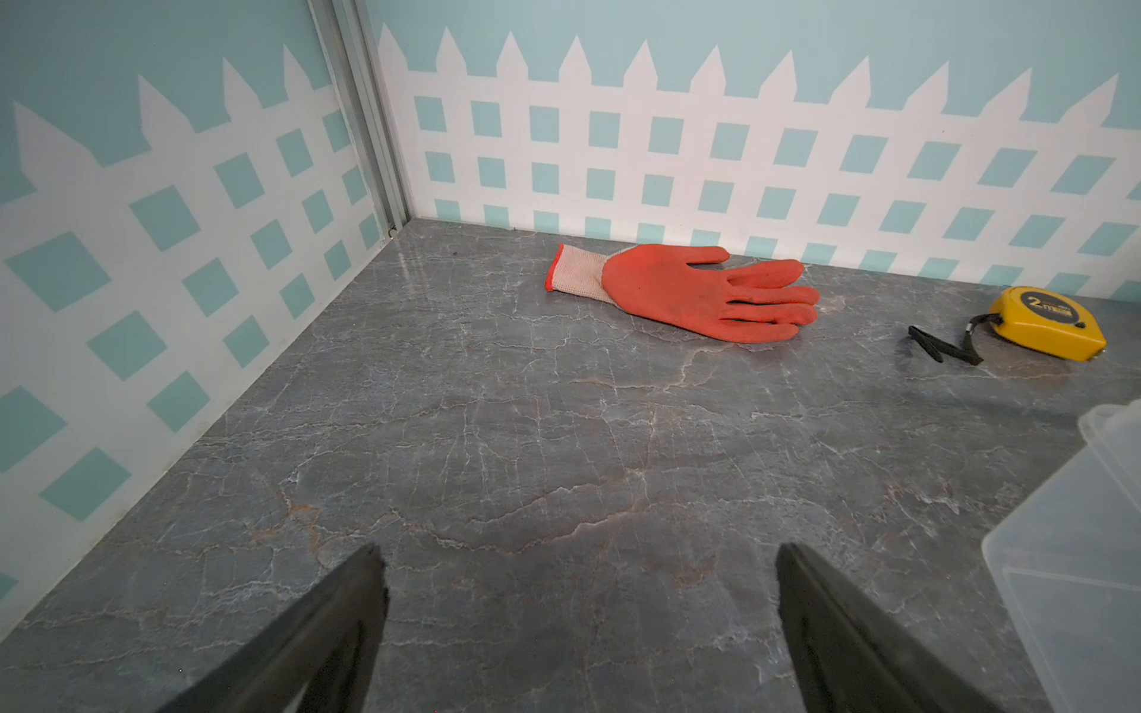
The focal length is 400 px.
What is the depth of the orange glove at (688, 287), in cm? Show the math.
True size: about 21.9 cm
Edges: (552, 264), (815, 310)
Apparent size = sqrt((815 - 552)^2 + (310 - 264)^2) = 267 px
Depth = focal length * true size / apparent size = 400 * 21.9 / 267 = 32.8 cm
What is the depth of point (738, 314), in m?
0.317
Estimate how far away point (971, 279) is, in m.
0.423
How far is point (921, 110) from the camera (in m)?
0.342
